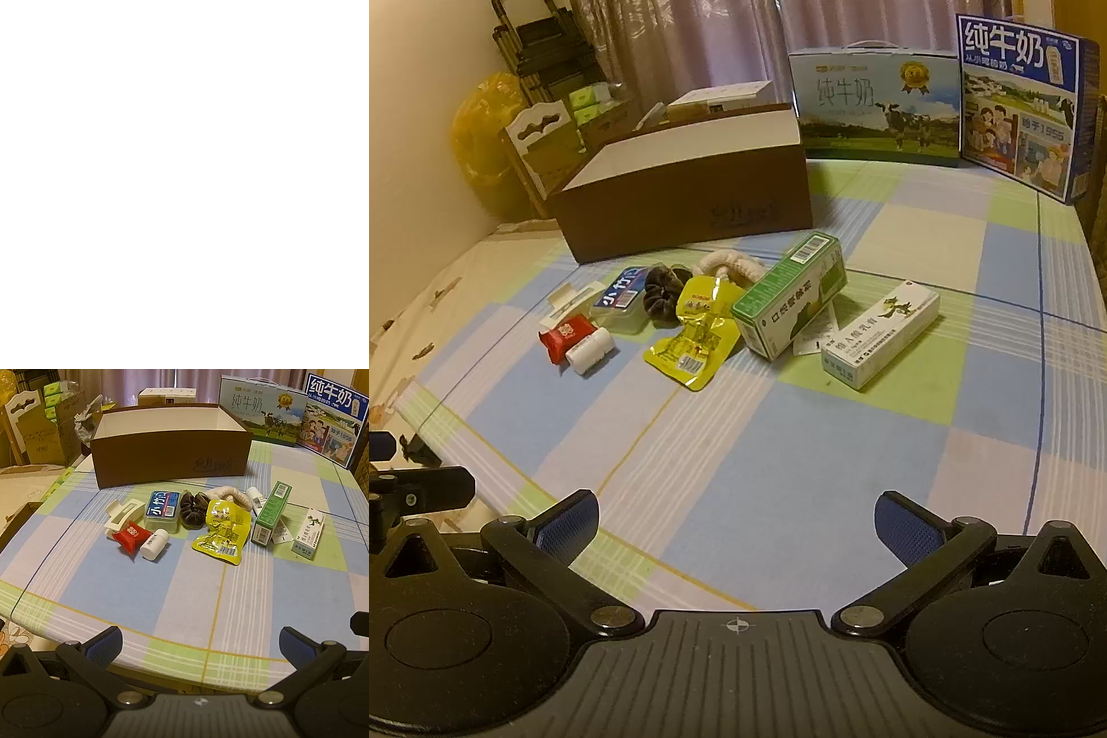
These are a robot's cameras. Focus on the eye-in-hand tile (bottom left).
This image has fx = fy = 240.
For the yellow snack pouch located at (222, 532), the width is 73 mm.
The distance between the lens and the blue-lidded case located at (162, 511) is 387 mm.
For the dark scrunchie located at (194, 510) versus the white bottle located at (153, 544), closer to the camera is the white bottle.
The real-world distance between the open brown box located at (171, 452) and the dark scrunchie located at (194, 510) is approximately 156 mm.
